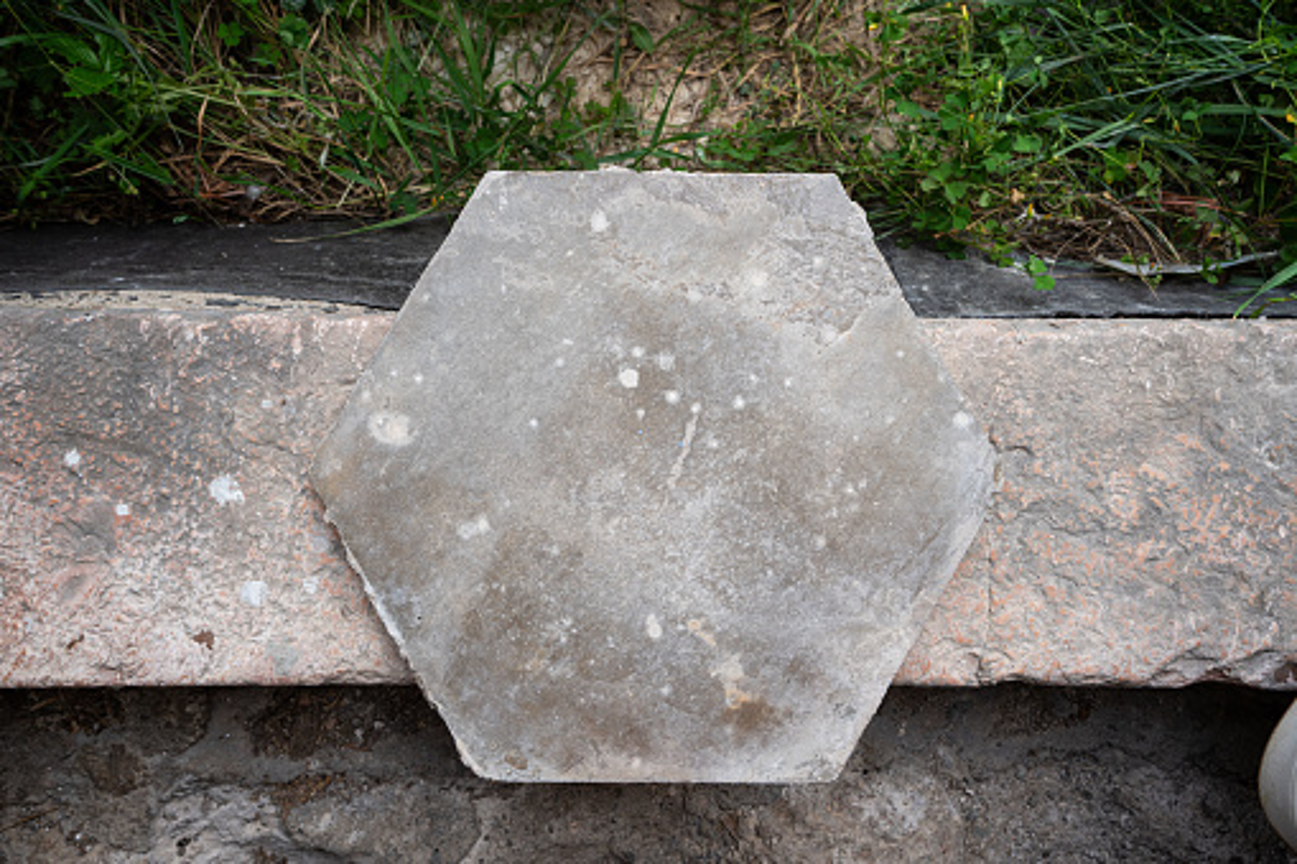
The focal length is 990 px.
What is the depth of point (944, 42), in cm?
47.7
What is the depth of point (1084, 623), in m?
0.387
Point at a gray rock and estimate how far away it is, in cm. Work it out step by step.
Location: (653, 480)
Opposite edges: (572, 776), (740, 179)
Apparent size = √((740 - 572)² + (776 - 179)²) = 620 px
Physical size ≈ 22.8 cm
Distance from the camera = focal length · physical size / apparent size = 990 · 22.8 / 620 = 36.4 cm
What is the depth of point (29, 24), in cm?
45.2
